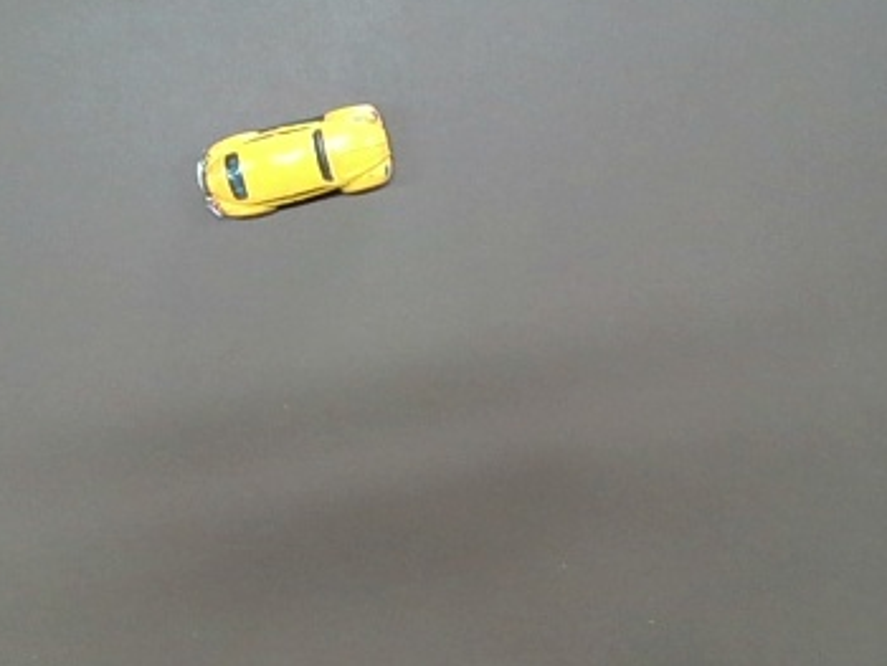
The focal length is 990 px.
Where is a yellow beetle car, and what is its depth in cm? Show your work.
Location: (254, 173)
Opposite edges: (202, 186), (389, 140)
Size in the image = sqrt((389 - 202)^2 + (186 - 140)^2) = 193 px
Physical size ≈ 11.0 cm
Depth = focal length * physical size / size in the image = 990 * 11.0 / 193 = 56.4 cm
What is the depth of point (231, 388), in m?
0.597
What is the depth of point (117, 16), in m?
0.560
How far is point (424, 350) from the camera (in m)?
0.595
